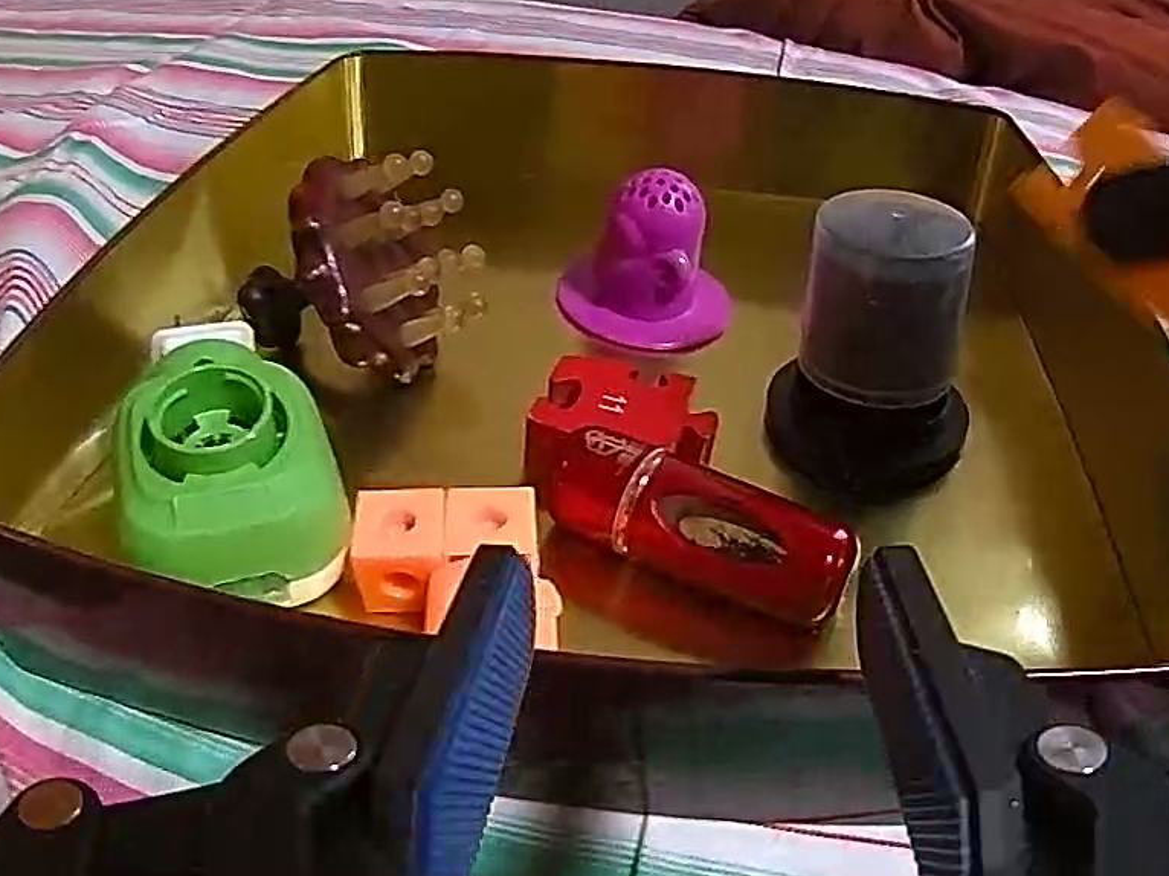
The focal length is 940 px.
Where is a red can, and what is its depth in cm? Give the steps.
Pixel: (727, 536)
Opposite edges: (676, 580), (719, 474)
Span in the image = √((719 − 676)² + (580 − 474)²) = 114 px
Real span ≈ 2.5 cm
Depth = focal length × real span ÷ span in the image = 940 × 2.5 ÷ 114 = 20.6 cm
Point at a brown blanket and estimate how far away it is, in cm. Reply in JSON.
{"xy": [1116, 26], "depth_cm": 56.2}
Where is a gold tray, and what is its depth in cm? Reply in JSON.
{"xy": [1091, 536], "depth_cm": 23.2}
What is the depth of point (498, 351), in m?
0.278
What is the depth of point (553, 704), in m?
0.135
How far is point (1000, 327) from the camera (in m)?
0.314
